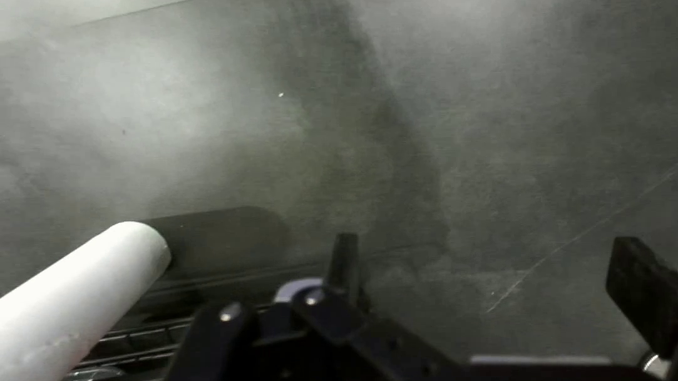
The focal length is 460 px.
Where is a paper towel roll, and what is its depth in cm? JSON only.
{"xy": [62, 309], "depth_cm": 24.2}
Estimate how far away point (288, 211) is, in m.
0.348
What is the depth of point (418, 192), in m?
0.349
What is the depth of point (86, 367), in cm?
33.1
